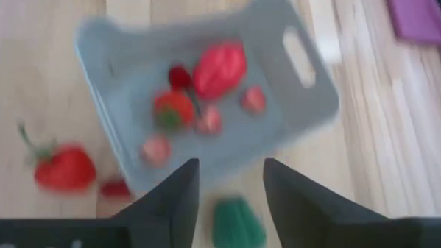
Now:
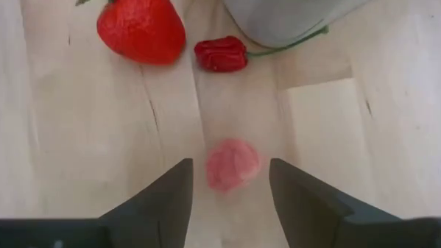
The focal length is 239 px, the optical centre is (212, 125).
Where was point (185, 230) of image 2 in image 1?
on the gripper
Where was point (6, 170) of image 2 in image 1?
out of view
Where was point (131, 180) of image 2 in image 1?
out of view
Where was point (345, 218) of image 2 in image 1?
on the gripper
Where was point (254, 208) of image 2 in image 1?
out of view
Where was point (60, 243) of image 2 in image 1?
on the gripper
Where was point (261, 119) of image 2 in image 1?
hidden
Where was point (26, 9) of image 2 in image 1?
out of view
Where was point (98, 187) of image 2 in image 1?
out of view
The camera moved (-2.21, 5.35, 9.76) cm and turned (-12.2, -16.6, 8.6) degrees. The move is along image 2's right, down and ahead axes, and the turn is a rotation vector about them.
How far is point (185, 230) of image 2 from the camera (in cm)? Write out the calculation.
In image 1: it moves with the camera, so can't triangulate
Depth ≈ 8.7 cm
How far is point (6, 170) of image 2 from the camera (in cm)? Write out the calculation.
In image 1: out of view, so can't triangulate
Depth ≈ 13.5 cm
